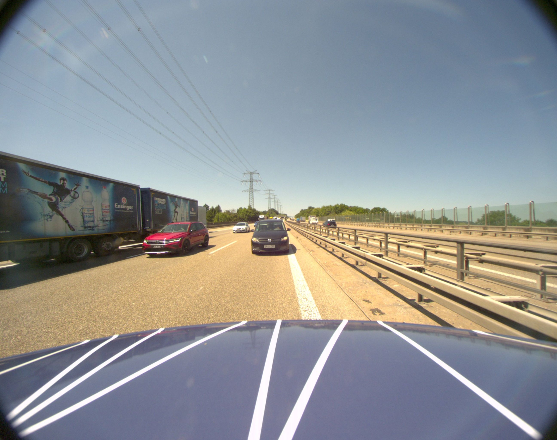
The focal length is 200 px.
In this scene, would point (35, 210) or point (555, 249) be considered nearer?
point (35, 210)

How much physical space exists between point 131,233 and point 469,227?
34937mm

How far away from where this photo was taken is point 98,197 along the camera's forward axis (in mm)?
9320

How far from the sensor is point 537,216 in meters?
18.5

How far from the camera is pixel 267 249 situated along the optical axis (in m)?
8.49

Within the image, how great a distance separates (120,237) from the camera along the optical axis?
10.6m

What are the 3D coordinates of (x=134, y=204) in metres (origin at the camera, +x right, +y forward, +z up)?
(-8.62, 11.64, 1.05)

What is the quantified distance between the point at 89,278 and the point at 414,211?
41576 mm

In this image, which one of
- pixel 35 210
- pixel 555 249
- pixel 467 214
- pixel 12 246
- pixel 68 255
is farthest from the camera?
pixel 467 214

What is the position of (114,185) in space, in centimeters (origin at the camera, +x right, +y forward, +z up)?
(-868, 1030, 192)

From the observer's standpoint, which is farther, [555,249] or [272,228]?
[555,249]

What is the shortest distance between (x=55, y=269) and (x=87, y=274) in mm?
2371

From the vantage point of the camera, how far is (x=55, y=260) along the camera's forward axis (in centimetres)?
788

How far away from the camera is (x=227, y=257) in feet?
30.3

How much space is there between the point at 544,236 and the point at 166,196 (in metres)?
31.5

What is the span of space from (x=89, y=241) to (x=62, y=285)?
481cm

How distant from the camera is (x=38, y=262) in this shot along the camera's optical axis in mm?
8289

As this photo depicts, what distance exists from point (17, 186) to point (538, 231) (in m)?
34.3

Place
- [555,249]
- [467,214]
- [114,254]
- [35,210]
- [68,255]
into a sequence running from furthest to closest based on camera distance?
[467,214]
[555,249]
[114,254]
[68,255]
[35,210]

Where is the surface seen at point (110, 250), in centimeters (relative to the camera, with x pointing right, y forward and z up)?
(-862, 996, -143)

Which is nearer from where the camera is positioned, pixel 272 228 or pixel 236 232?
pixel 272 228

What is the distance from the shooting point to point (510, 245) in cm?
1422

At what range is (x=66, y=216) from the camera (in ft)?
25.9
